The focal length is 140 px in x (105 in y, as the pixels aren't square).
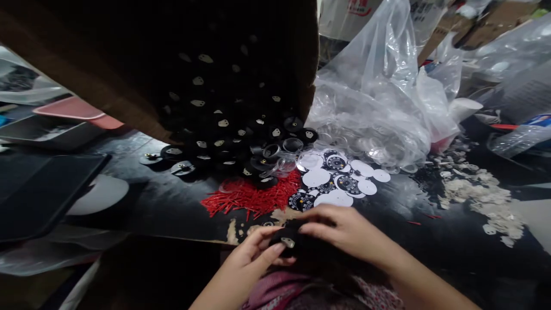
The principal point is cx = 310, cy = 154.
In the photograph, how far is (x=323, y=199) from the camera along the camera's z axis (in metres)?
0.289

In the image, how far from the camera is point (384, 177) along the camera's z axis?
0.347 m

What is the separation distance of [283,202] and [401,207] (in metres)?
0.253

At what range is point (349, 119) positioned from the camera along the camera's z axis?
0.409 meters

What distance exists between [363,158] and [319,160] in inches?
5.26

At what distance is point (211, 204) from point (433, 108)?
1.649 ft

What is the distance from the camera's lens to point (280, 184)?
0.291 metres

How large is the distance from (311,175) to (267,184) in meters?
0.098

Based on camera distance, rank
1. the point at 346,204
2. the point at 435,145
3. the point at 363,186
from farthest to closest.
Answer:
the point at 435,145 > the point at 363,186 > the point at 346,204

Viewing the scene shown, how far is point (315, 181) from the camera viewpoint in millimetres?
306

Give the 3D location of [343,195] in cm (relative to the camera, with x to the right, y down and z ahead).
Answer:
(7.1, 11.9, 30.2)

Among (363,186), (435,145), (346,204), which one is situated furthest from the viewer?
(435,145)

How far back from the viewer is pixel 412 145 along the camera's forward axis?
0.307 m

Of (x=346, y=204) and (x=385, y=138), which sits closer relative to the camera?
(x=346, y=204)

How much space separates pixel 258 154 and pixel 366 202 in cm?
27.7

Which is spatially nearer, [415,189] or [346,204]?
[346,204]

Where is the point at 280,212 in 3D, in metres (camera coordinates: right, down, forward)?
(-0.059, 0.154, 0.270)

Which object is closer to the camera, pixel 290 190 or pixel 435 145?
pixel 290 190

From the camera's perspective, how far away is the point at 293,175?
31.5 cm

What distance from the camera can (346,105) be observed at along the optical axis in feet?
1.367

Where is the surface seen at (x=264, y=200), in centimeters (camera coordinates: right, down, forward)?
(-9.1, 12.2, 27.2)

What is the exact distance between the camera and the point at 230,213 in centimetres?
26.0

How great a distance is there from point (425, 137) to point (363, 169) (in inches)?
6.57
